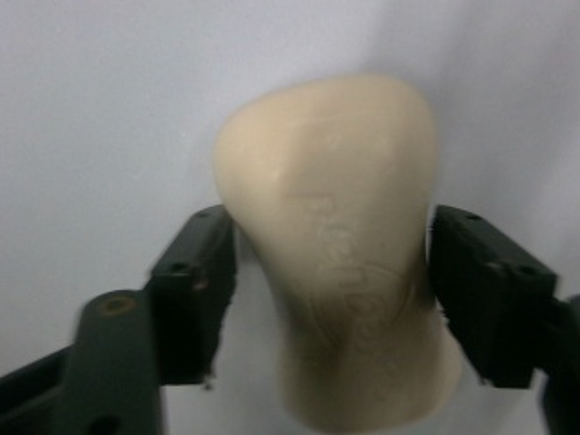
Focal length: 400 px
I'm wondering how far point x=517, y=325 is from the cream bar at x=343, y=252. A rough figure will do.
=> About 3 cm
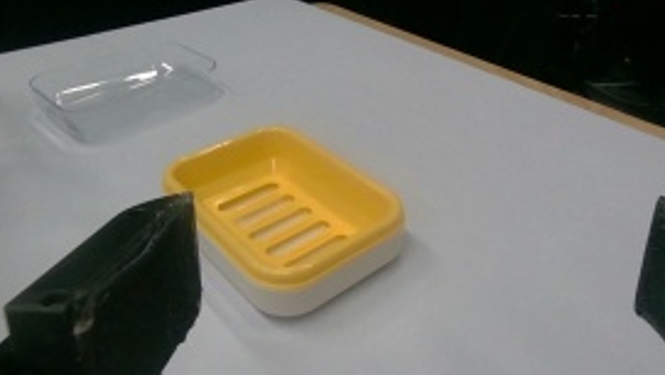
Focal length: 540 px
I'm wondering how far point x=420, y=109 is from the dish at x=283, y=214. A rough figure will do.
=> About 19 cm
